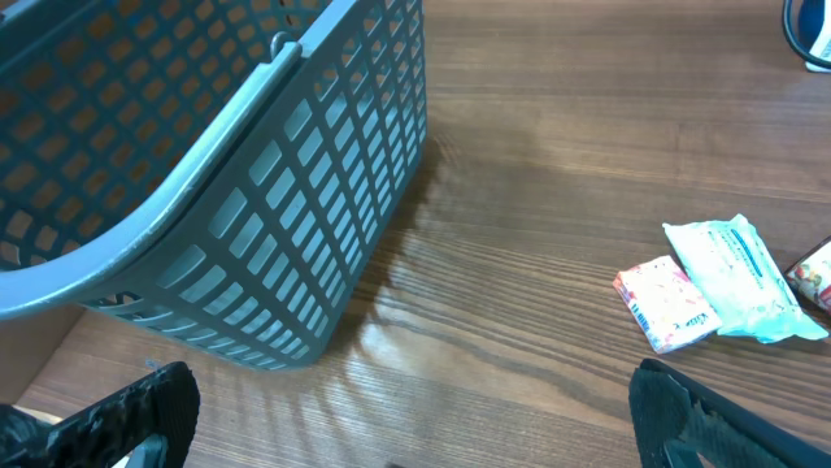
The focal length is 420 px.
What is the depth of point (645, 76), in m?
0.568
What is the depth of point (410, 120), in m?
0.442
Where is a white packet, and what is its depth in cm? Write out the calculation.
Pixel: (734, 273)
Opposite edges: (712, 303), (772, 261)
Apparent size = sqrt((772 - 712)^2 + (303 - 261)^2) = 73 px
Real size: about 6.5 cm
Distance from the camera = focal length * real size / apparent size = 420 * 6.5 / 73 = 37.4 cm
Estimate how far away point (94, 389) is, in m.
0.449
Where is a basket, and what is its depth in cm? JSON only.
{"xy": [252, 220], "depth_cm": 23.9}
